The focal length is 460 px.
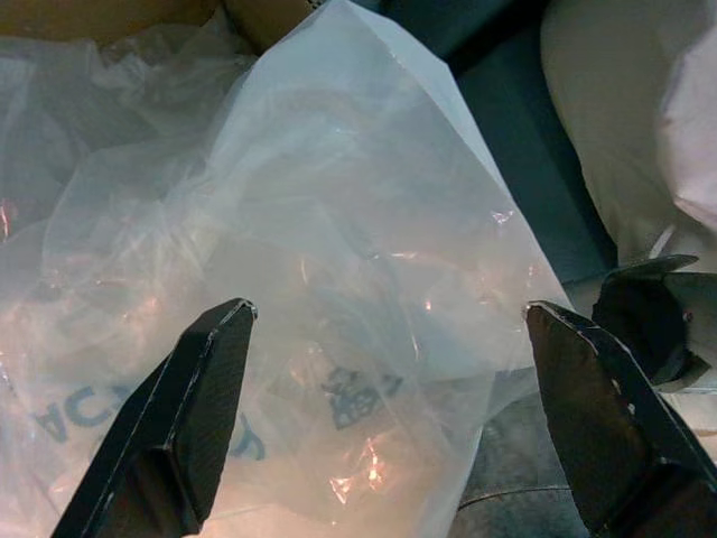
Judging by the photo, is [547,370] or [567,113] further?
[567,113]

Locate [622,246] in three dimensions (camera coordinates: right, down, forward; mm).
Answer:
(266, -23, 463)

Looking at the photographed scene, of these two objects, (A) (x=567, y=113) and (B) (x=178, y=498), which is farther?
(A) (x=567, y=113)

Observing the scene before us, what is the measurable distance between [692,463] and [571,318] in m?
0.06

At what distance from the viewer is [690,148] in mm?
333

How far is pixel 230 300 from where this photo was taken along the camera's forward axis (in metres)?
0.10

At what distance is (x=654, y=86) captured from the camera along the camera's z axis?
1.095 feet

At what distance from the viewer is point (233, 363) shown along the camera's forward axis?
0.09m

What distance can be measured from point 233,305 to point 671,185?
1.262 ft

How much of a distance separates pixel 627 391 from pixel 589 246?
1.580 ft

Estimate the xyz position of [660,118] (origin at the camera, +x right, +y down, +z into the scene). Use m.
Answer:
(0.225, -0.113, 0.341)

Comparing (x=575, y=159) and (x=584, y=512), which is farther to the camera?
(x=575, y=159)

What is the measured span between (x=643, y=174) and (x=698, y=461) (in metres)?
0.39

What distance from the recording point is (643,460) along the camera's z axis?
0.07 metres

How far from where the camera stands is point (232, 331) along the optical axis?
0.305 feet

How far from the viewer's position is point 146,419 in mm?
70

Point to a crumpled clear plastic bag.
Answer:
[313,259]

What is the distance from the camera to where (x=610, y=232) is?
1.551ft
